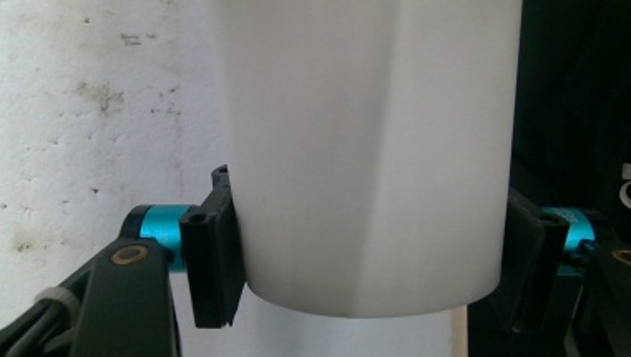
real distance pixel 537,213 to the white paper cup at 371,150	4.3 cm.
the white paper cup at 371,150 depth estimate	6.6 cm.
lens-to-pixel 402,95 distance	6.4 cm.
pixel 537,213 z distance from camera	7.8 cm.
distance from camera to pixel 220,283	7.8 cm.
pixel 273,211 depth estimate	7.4 cm.
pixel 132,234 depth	7.8 cm.
